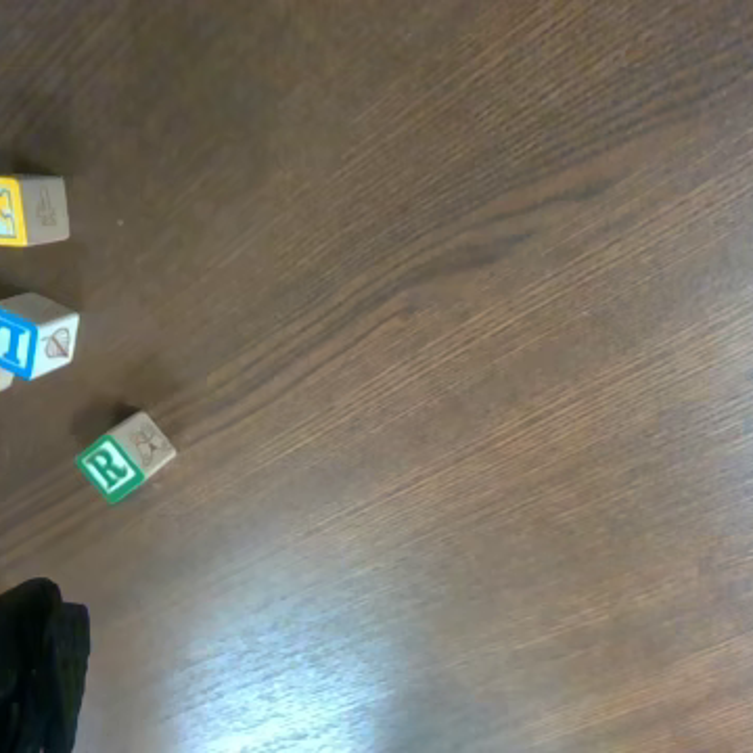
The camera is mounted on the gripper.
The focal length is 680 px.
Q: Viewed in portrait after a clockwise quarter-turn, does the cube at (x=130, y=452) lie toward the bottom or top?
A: Top.
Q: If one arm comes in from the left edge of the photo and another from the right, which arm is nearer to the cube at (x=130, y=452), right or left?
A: Left.
